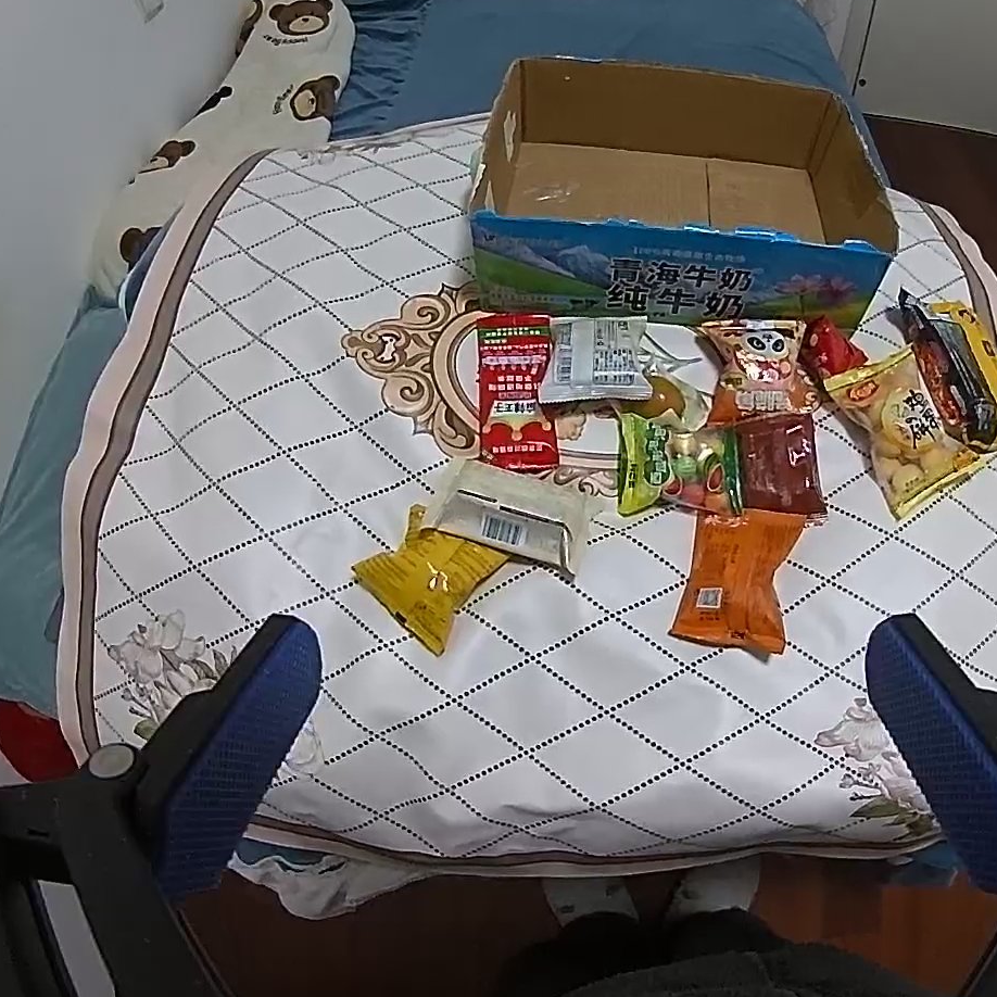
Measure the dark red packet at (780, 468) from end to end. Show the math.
True span ≈ 8.6 cm
Endpoints: (776, 414), (785, 513)
Span in pixels = √((785 - 776)² + (513 - 414)²) = 99 px
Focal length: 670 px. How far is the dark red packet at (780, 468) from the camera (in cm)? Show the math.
Distance from the camera = focal length × true span / span in pixels = 670 × 8.6 / 99 = 58.2 cm
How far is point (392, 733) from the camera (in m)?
0.44
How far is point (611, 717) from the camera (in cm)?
46.4
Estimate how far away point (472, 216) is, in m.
0.52
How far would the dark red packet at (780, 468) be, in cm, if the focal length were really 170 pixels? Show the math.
Distance from the camera = focal length × true span / span in pixels = 170 × 8.6 / 99 = 14.8 cm
